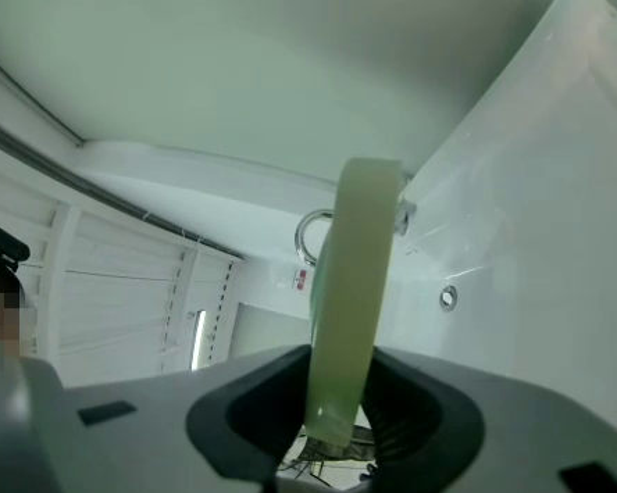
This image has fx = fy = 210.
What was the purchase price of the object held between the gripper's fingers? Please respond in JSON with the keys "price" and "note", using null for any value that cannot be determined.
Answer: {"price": null, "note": "The purchase price of the held object cannot be determined from the photo."}
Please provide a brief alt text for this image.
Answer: Gripper holding a pale object by a basin
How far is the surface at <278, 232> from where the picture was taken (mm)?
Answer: 1177
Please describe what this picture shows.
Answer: A gripper with dark fingertips holds a pale yellowish-green object near a glossy white basin with a round metal-rimmed hole and a curved chrome fixture, with a white ceiling and a bright light in the background.
